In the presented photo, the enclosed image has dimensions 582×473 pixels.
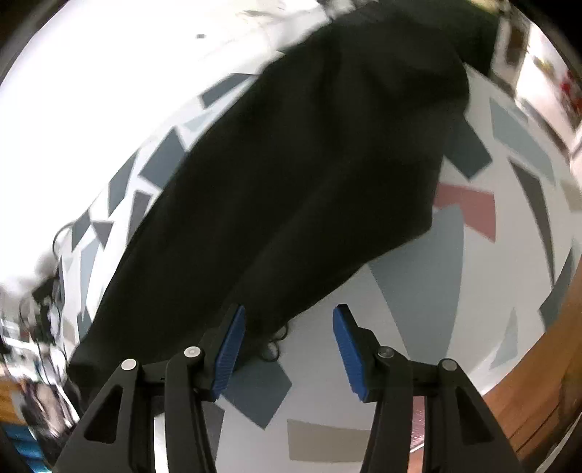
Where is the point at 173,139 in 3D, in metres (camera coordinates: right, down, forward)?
(-0.183, -0.169, 0.285)

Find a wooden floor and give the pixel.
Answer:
(546, 382)

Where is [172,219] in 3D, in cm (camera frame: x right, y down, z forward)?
(-12.5, -2.9, 21.3)

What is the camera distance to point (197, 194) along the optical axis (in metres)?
0.211

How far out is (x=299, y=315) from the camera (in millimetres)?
170

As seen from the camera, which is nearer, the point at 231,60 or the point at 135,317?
the point at 135,317

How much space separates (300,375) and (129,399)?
0.137m

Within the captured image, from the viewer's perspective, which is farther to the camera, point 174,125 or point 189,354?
point 174,125

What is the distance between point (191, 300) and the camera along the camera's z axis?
0.631 feet

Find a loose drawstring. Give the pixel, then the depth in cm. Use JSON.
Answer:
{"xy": [273, 346], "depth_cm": 17.0}

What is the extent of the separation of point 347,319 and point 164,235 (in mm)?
202

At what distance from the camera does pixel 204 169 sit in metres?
0.212

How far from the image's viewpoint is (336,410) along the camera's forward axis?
0.141m

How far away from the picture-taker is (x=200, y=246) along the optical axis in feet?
0.659

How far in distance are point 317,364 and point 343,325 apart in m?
0.079

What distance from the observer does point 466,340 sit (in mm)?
125

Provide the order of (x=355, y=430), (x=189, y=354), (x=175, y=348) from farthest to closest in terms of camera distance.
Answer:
1. (x=175, y=348)
2. (x=355, y=430)
3. (x=189, y=354)

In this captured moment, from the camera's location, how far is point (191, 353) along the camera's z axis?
0.250ft

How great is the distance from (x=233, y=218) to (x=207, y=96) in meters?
0.266
